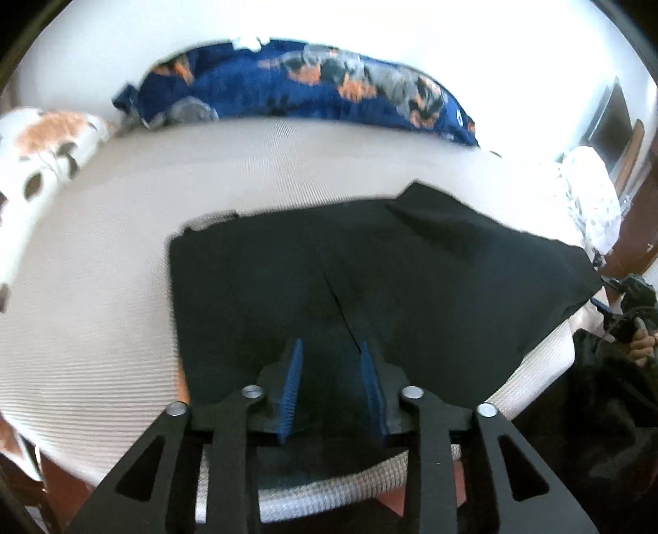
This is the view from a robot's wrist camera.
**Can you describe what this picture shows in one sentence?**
A black piece of fabric lies on a light, ribbed padded surface in front of my gripper, with a blue floral-patterned cloth behind it and a white cloth with a leaf and flower print at the left.

**Find the depth of point (384,250). (Unit: inches) Number only.**
7.4

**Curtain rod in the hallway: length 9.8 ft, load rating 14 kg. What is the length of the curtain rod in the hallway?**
The curtain rod in the hallway is 9.8 ft long.

**Say whether point (346,139) is located less than 40 inches from the camera that shot this. (Y/N)**
Y

**Distance from camera: which is greater, the blue patterned blanket seen at (309,94) or the point seen at (369,288)?**
blue patterned blanket

**What's the distance to point (283,100) from the camera position? (Unit: inches) Number only.**
13.4

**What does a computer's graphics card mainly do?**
It mainly processes and renders the images shown on a display.

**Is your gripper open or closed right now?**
My gripper is open, with a gap between its two jaws.

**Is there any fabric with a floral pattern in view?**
Yes, there is fabric with a floral pattern in view.

